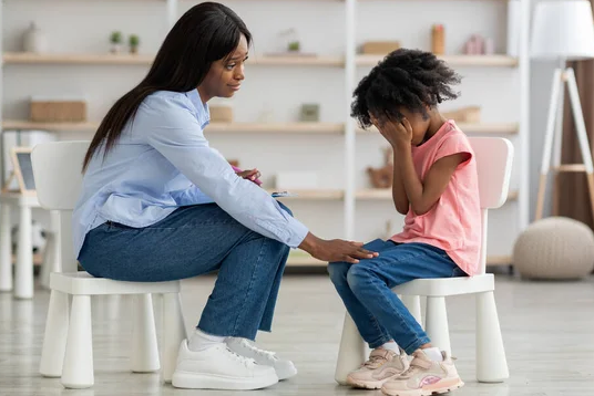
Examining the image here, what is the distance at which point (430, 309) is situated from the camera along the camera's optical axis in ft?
16.0

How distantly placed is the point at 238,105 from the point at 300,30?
55 cm

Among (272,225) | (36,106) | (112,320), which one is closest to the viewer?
(272,225)

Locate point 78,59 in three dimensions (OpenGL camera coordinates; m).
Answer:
(-1.18, 0.75, -10.59)

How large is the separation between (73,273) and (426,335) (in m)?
0.99

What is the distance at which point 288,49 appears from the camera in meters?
10.9

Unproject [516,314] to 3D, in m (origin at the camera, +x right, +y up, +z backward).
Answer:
(0.85, -0.45, -7.56)

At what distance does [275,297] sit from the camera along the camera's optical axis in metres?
4.85

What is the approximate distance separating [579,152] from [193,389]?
22.2 ft

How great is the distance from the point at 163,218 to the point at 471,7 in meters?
6.57

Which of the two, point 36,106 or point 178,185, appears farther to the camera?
point 36,106

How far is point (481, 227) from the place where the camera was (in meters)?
5.00

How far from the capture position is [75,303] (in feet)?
15.2

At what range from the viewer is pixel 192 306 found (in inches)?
315

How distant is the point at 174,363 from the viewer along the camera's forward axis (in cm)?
478

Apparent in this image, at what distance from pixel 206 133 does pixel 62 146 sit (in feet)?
19.0

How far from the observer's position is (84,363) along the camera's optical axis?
4667mm

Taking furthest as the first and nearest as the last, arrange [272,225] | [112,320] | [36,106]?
[36,106], [112,320], [272,225]

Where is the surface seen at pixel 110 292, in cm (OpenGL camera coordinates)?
(-44, -22, -462)

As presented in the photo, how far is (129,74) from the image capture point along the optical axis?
35.9 ft

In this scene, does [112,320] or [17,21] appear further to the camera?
[17,21]

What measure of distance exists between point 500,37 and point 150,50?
6.45 ft
